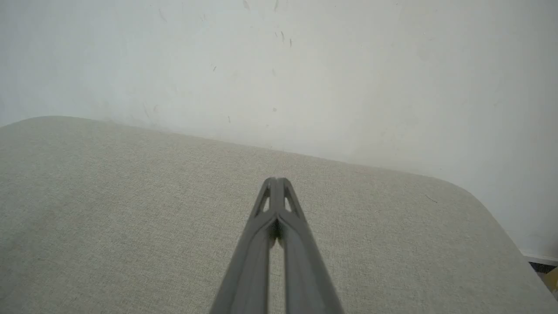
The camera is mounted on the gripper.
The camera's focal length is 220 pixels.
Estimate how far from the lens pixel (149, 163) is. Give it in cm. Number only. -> 36.5
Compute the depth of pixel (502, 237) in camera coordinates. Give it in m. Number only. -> 0.316
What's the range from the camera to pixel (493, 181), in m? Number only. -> 0.522
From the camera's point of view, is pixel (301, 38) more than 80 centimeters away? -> no
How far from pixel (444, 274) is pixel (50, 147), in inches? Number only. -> 26.0
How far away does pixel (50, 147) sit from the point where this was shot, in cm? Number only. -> 38.8
